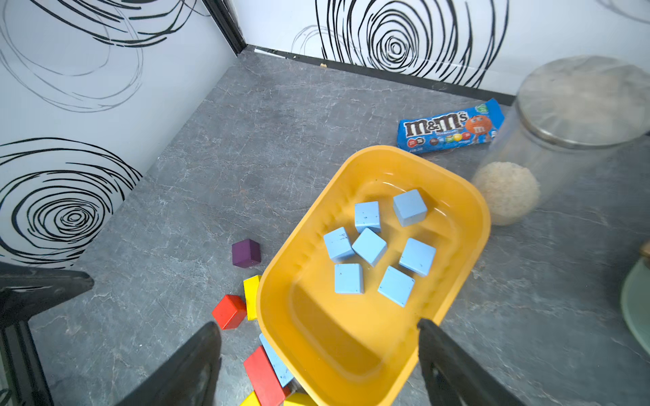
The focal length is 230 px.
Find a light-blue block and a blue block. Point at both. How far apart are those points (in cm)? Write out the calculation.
Light-blue block: pixel (396, 286), depth: about 24.4 cm
Blue block: pixel (418, 254), depth: about 24.9 cm
Difference in the image plane: about 4.1 cm
Depth difference = 24.9 - 24.4 = 0.5 cm
Straight-line distance = sqrt(difference in the image plane^2 + depth difference^2) = sqrt(4.1^2 + 0.5^2) = 4.1 cm
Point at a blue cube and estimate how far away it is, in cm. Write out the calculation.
Pixel: (366, 210)
Edge pixels: (365, 202), (368, 227)
Span in pixels = sqrt((368 - 365)^2 + (227 - 202)^2) = 25 px
True span: about 3.0 cm
Depth = focal length * true span / span in pixels = 230 * 3.0 / 25 = 27.6 cm
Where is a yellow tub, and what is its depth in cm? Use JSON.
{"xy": [344, 340], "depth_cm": 26.6}
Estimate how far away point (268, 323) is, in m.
0.24
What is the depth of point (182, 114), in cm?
57.7
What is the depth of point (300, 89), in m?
0.46
